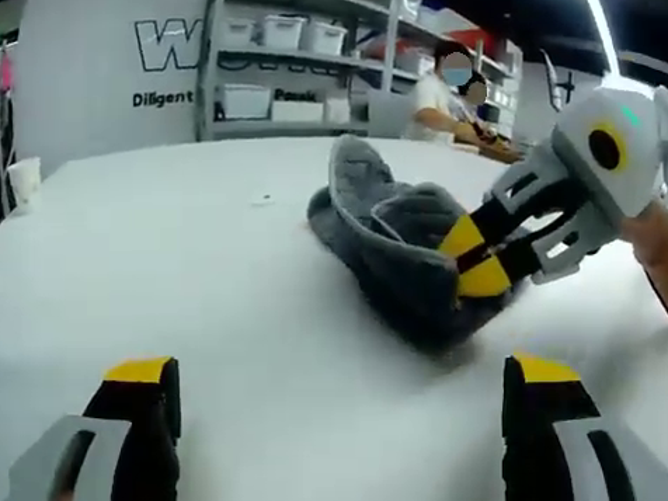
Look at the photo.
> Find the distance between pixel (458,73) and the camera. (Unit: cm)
Roughly 144.1 centimeters.
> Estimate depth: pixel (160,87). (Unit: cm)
Looks like 184.8 centimeters.
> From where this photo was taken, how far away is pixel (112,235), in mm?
Maybe 277 millimeters.
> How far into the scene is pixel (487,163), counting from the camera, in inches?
Estimated at 40.5 inches.
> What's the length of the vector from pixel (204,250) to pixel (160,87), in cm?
Roughly 240.9 centimeters.
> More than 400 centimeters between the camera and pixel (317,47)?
No
